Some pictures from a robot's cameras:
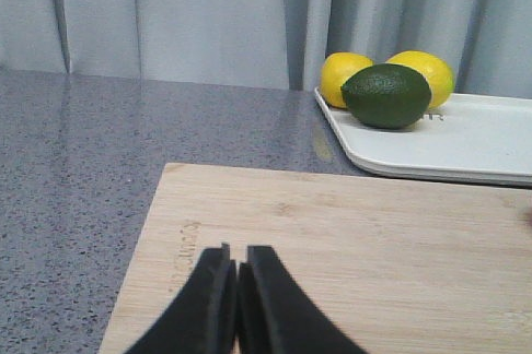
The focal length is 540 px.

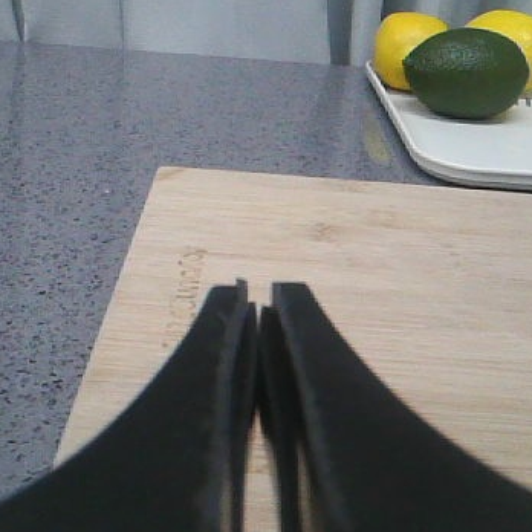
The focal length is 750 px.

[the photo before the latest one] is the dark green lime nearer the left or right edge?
right

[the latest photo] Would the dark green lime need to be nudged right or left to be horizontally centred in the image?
left

